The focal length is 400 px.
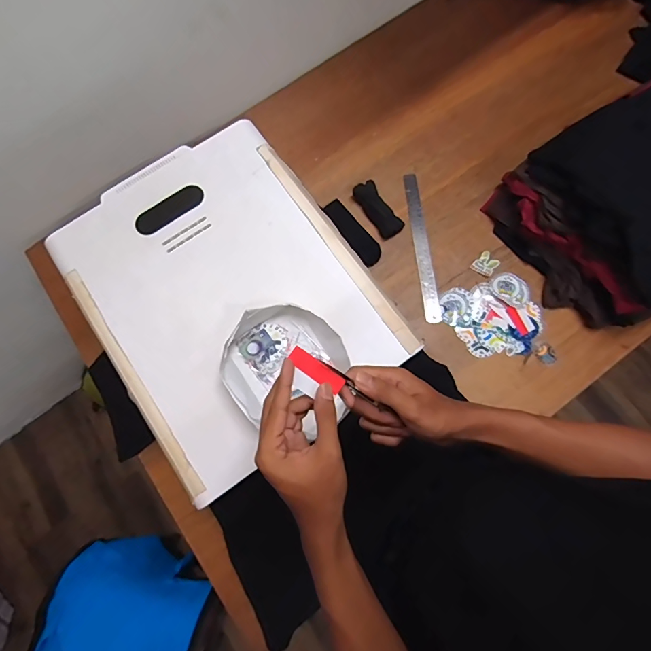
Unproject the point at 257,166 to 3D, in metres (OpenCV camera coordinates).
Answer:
(-0.113, -0.266, 0.670)

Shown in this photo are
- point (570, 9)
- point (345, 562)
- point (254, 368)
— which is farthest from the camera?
point (570, 9)

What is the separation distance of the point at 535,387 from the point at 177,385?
2.045 ft

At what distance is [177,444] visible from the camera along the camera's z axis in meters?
0.576

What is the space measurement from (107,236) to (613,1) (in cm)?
119.5

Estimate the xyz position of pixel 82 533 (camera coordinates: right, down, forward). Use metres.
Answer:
(-0.857, 0.734, 1.414)

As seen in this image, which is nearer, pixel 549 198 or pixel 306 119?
pixel 549 198

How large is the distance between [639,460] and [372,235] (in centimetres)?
57.3

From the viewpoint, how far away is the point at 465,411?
0.406 meters

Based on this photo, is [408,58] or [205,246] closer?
[205,246]

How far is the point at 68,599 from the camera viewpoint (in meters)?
0.891

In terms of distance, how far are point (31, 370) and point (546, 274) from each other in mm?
1766

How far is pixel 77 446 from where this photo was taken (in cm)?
155.4

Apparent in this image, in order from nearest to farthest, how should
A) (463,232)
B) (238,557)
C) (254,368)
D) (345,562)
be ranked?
(345,562)
(254,368)
(238,557)
(463,232)

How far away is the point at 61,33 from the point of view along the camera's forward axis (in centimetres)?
91.6

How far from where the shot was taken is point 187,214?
65.6cm

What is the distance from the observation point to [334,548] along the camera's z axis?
356 mm

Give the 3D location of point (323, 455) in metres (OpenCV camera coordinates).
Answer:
(-0.002, 0.119, 0.366)

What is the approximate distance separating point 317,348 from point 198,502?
270 millimetres

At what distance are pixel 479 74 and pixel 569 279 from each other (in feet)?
1.675

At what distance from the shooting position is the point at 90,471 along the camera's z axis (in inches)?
59.85

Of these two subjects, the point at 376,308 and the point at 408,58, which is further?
the point at 408,58

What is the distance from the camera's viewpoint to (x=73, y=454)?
5.071 ft
